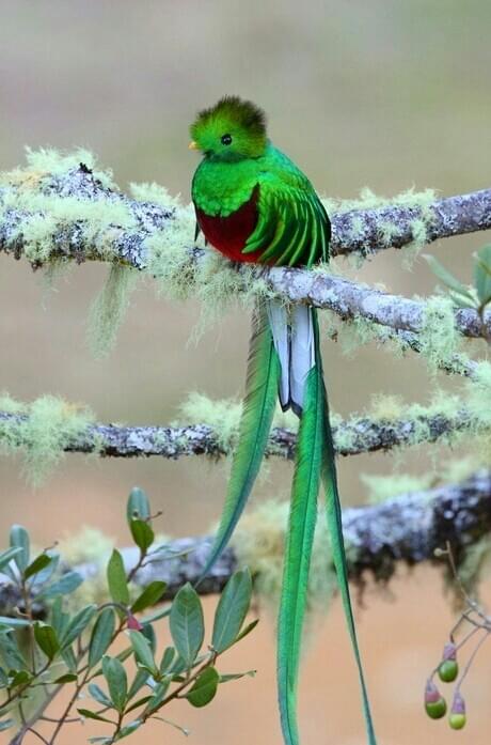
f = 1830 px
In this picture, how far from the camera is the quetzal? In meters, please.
2.0 m, roughly.
